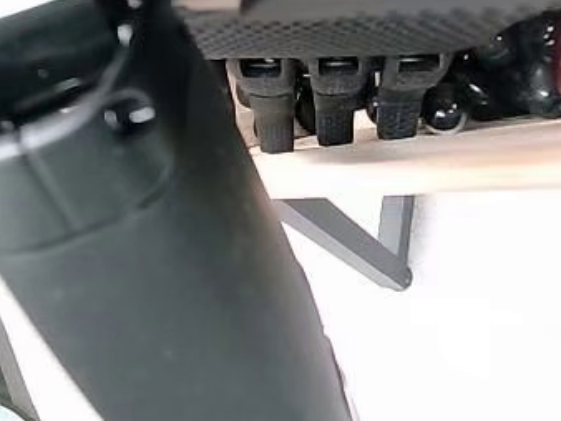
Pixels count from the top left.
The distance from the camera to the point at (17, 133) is 4.7cm.
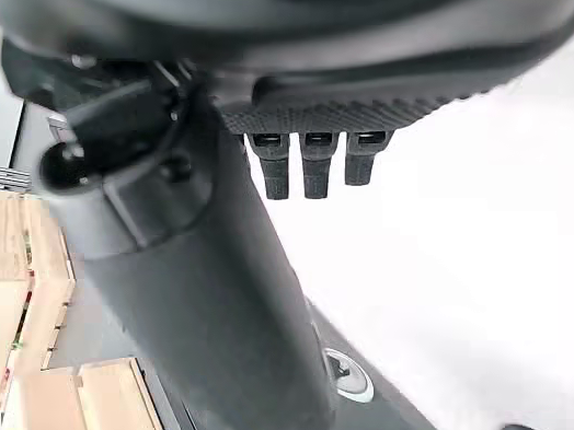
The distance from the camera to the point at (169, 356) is 6.5cm.
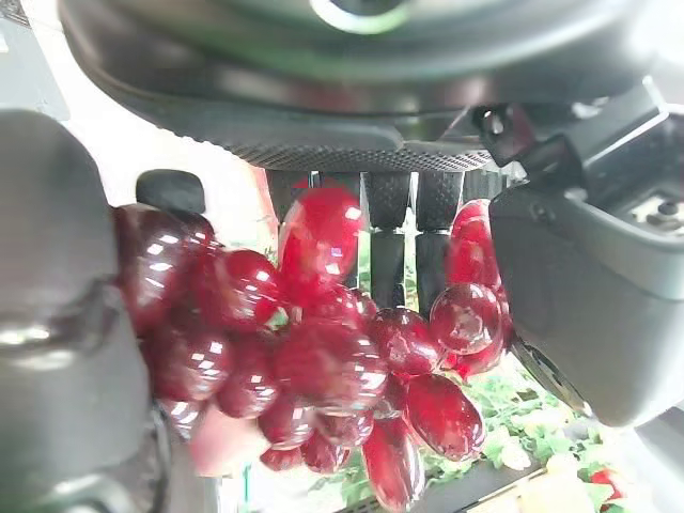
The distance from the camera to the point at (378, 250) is 13.1cm.
